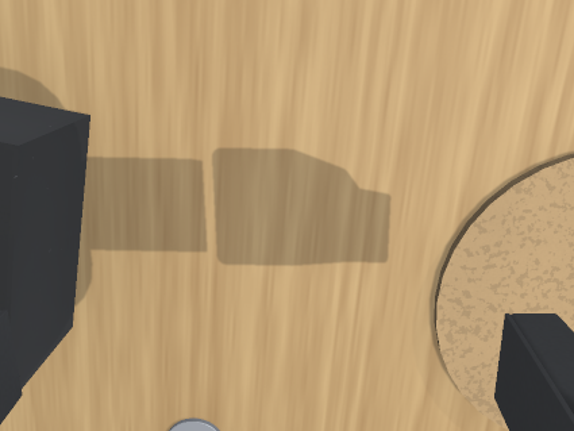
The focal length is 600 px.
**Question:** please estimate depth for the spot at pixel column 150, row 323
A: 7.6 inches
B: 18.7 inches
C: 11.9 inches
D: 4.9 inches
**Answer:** A: 7.6 inches

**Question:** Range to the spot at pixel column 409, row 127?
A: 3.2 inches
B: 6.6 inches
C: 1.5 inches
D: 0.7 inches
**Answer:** B: 6.6 inches

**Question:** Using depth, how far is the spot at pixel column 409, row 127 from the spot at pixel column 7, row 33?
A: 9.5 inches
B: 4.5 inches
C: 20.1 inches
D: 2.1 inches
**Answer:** B: 4.5 inches

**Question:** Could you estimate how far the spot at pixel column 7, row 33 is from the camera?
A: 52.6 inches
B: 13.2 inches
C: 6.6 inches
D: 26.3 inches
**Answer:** C: 6.6 inches

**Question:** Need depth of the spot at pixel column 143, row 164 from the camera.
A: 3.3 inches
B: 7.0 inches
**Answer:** B: 7.0 inches

